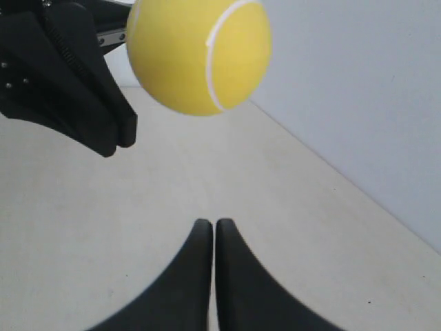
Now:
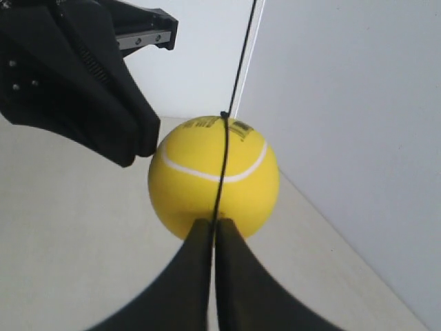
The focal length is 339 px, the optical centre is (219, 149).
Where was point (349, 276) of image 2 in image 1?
[352, 209]
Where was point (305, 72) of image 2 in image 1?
[294, 19]
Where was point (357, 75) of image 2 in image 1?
[346, 12]
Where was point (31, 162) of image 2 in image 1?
[33, 137]
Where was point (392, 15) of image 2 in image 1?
out of view
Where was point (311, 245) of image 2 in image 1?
[313, 186]
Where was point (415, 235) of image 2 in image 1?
[413, 162]
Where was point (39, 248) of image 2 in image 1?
[52, 211]
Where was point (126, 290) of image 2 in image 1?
[139, 239]
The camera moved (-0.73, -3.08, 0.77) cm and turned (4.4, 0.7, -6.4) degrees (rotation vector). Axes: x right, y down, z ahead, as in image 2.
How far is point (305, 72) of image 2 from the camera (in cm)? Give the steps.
In image 1: (294, 19)
Lens distortion: small
Corrected for the turn = (294, 19) rotated by (-4.4, -0.7, 6.4) degrees = (300, 57)
Shift in y = 57 - 72 = -15 px
Pixels from centre = 57 - 149 = -92 px
Depth = (focal length × move down - pixels from centre × move ahead) / shift = (339 × (-3.08) - (-92) × 0.77) / (-15) = (-1044.12 - (-70.84)) / (-15) = -973.28 / (-15) = 64.9 cm
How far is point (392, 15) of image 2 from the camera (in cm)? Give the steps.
In image 1: out of view, so can't triangulate
Depth ≈ 47.0 cm
